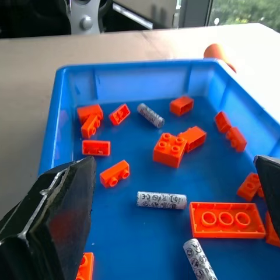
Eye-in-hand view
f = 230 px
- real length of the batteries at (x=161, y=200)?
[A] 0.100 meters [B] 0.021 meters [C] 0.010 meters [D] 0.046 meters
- D
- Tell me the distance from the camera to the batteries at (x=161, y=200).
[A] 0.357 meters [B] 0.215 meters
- B
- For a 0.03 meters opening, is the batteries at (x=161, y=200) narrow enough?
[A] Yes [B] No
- A
